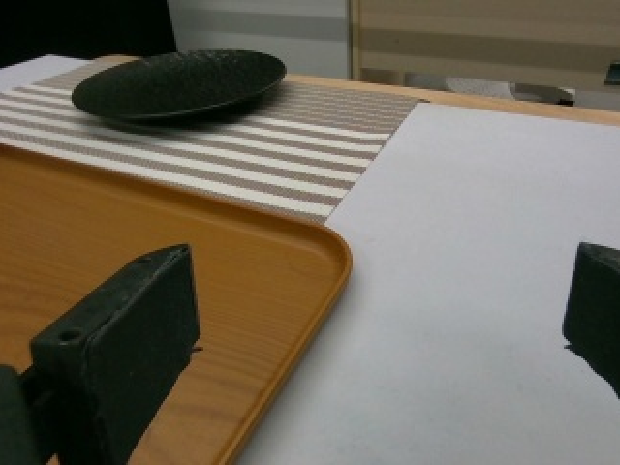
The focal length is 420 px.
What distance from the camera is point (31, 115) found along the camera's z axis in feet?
1.444

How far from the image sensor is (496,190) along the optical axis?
271mm

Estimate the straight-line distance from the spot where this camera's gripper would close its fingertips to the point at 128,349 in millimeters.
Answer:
64

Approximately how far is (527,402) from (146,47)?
1499 millimetres

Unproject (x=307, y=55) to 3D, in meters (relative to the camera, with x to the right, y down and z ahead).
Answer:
(-0.007, -0.633, 1.507)

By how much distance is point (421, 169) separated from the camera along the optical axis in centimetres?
30.1

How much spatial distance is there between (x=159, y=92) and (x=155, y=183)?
0.205 m

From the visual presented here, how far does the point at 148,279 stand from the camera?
7.8cm

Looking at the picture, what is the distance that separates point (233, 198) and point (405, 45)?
1296 millimetres

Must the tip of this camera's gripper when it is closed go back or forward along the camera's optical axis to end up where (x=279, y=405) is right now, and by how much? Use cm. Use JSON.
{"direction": "forward", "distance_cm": 5.3}

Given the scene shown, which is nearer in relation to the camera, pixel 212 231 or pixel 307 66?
pixel 212 231

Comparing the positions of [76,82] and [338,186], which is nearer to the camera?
[338,186]

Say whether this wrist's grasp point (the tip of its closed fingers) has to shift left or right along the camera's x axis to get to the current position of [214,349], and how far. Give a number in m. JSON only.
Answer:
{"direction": "left", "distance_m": 0.059}

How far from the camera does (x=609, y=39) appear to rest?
3.578 feet

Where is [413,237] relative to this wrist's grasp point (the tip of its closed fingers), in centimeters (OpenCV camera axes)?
(4.2, -0.4, 12.9)

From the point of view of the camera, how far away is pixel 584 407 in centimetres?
15.0

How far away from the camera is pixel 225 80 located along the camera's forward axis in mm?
463

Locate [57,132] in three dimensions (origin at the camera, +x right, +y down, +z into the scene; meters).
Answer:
(-0.228, -0.090, 0.399)

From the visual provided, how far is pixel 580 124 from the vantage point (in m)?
0.341

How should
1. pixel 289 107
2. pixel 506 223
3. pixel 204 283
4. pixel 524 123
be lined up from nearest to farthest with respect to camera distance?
pixel 204 283 < pixel 506 223 < pixel 524 123 < pixel 289 107

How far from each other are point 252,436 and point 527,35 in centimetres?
139.2

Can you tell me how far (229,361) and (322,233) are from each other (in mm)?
84

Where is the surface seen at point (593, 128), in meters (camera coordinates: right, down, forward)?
(0.238, -0.087, 0.333)

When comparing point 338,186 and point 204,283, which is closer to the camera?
point 204,283

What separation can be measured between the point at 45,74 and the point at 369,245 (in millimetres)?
529

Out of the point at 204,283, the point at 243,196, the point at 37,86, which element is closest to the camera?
the point at 204,283

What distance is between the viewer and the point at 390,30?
4.489ft
